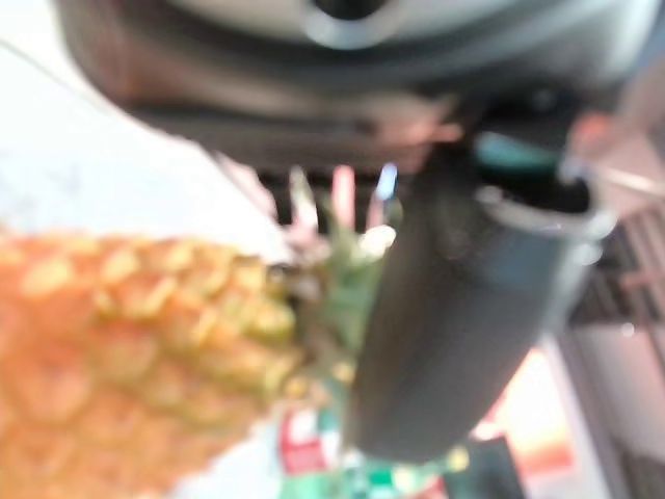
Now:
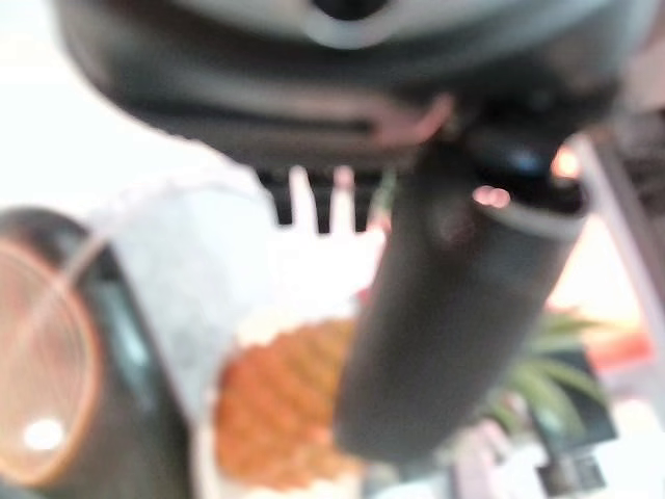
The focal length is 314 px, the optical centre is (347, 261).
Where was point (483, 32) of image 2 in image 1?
on the gripper
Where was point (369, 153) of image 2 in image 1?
on the gripper
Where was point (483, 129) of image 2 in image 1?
on the gripper
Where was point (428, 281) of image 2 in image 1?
on the gripper
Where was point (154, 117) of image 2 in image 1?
on the gripper
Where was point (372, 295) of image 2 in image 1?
moved
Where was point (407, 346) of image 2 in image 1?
on the gripper
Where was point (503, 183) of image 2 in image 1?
on the gripper
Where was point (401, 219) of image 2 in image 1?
on the gripper
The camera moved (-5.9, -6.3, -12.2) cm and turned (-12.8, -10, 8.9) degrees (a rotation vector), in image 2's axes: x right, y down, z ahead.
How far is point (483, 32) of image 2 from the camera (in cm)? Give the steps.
In image 1: it moves with the camera, so can't triangulate
Estimated depth: about 4.0 cm
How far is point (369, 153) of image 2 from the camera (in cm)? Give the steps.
In image 1: it moves with the camera, so can't triangulate
Estimated depth: about 6.1 cm
